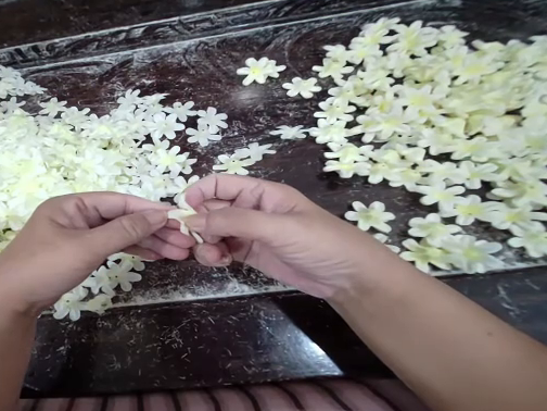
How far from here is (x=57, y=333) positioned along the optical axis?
218 mm

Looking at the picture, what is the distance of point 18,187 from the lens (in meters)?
0.221

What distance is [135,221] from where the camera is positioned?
0.161m

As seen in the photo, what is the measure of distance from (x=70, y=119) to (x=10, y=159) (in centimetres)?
10.6

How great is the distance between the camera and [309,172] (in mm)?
335

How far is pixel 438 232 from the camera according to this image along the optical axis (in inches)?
12.44

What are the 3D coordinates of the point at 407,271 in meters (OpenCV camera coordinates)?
(0.058, 0.042, 0.202)

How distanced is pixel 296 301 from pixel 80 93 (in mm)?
340

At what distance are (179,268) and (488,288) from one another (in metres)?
0.210

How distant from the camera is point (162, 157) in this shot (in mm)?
301

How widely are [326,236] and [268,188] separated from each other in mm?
46

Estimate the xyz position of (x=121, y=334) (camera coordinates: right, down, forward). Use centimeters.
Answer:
(-10.5, 12.7, 23.1)

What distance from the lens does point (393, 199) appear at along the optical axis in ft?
1.094

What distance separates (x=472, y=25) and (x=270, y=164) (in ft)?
0.932

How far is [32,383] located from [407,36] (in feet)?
1.710

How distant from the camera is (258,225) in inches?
6.81

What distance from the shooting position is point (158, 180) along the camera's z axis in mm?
285

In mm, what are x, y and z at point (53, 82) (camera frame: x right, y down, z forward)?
(-237, -190, 331)
